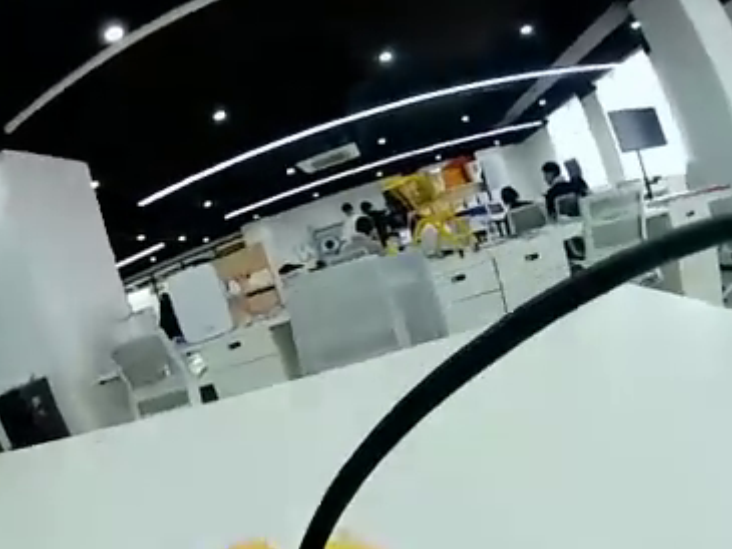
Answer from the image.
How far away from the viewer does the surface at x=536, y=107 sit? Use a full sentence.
Relative to the camera, the surface at x=536, y=107 sits at a depth of 592.6cm.
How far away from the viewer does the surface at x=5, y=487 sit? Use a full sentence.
Relative to the camera, the surface at x=5, y=487 sits at a depth of 50.4cm.
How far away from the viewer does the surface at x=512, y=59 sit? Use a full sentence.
Relative to the camera, the surface at x=512, y=59 sits at a depth of 456.4cm.
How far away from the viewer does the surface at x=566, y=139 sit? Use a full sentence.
Relative to the camera, the surface at x=566, y=139 sits at a depth of 588.7cm.
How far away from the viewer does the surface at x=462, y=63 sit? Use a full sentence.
Relative to the camera, the surface at x=462, y=63 sits at a depth of 447.9cm.
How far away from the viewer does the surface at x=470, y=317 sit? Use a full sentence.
Relative to the camera, the surface at x=470, y=317 sits at a depth of 206.7cm.
